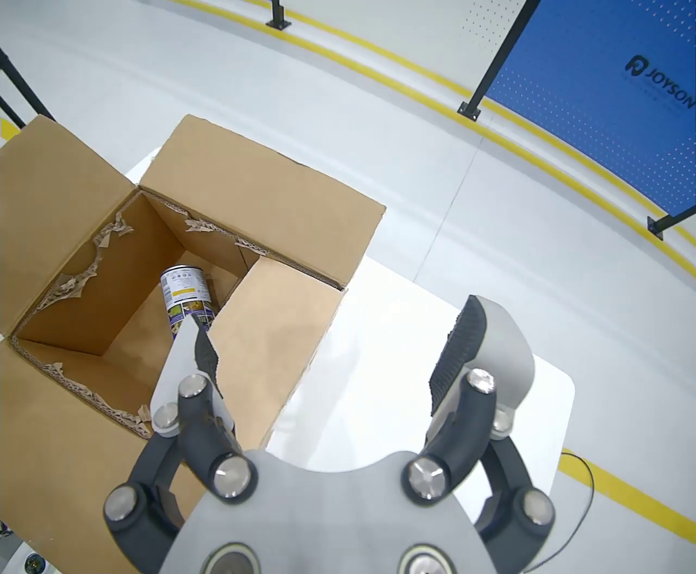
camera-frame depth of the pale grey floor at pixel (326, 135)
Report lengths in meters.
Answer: Roughly 1.451 meters.
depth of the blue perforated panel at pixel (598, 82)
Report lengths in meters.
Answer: Roughly 1.180 meters.
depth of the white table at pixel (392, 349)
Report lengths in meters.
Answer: Roughly 0.456 meters.
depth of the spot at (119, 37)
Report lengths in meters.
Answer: Roughly 1.589 meters.
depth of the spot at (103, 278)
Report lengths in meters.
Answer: Roughly 0.348 meters.
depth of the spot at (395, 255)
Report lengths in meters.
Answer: Roughly 1.228 meters.
